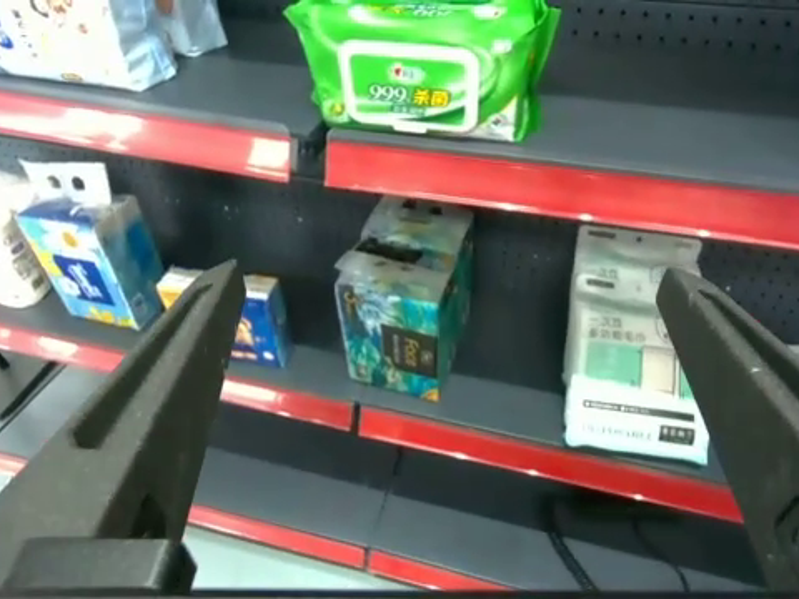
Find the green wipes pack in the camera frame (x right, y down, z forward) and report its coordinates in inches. 0.3, -7.4, 16.8
